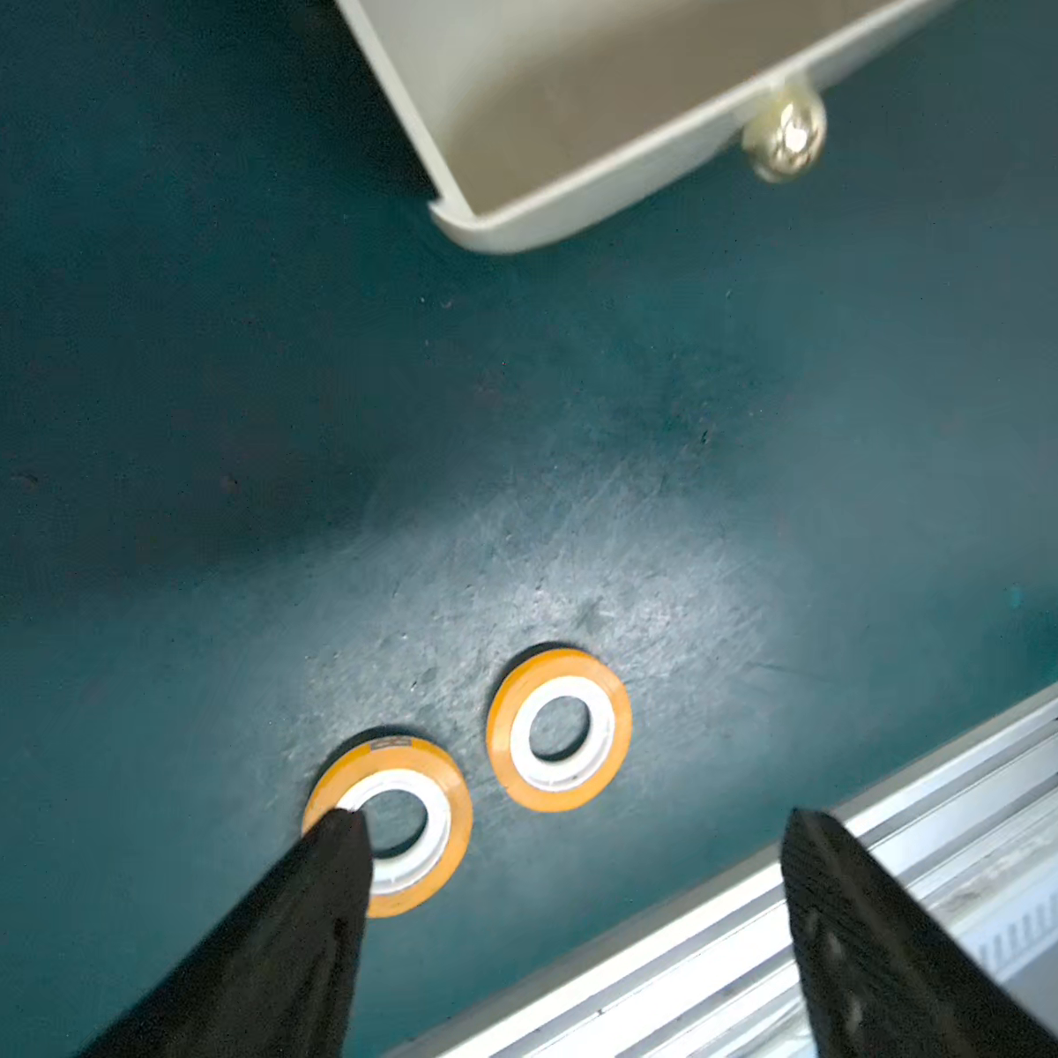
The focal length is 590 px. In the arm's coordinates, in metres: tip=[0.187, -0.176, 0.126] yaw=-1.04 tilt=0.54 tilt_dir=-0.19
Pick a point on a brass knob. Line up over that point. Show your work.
Brass knob: pixel (784, 137)
Going straight down, the gripper lands at: (457, 648)
Error right in the image: about 0.077 m
Error up in the image: about 0.137 m
Image right, in the arm's axes = (cos(yaw), sin(yaw)) = (cos(-1.04), sin(-1.04)) = (0.506, -0.862)
Image up, in the arm's axes = (-sin(yaw), cos(yaw)) = (0.862, 0.506)
Move = error right * image right + error up * image up = 0.077 * (0.506, -0.862) + 0.137 * (0.862, 0.506) = (0.157, 0.003) m
Goal = tip + move = (0.187, -0.176) + (0.157, 0.003) = (0.344, -0.173) m
Length of the move = sqrt(0.157^2 + 0.003^2) = 0.157 m
Already lined up (within 0.02 m)? 0.157 >= 0.02, so no
